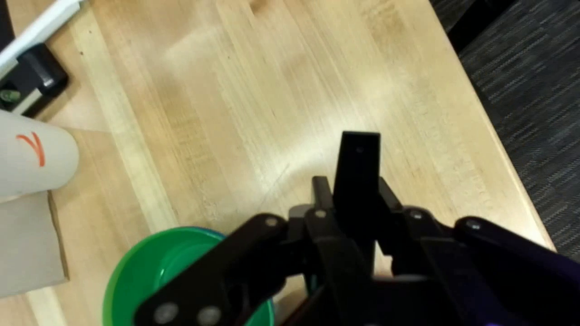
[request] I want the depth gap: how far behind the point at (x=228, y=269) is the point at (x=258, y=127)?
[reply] The point at (x=258, y=127) sits deeper in the scene than the point at (x=228, y=269), by 18.9 cm.
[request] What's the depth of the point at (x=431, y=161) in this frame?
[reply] The point at (x=431, y=161) lies at roughly 26.1 cm from the camera.
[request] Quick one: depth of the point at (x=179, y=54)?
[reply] The camera is separated from the point at (x=179, y=54) by 29.5 cm.
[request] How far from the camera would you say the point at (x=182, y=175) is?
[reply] Seen from the camera, the point at (x=182, y=175) lies at a depth of 29.0 cm.
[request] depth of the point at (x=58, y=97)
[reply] The point at (x=58, y=97) sits 30.9 cm from the camera.
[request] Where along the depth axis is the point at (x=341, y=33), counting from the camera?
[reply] From the lens, the point at (x=341, y=33) is about 27.5 cm away.
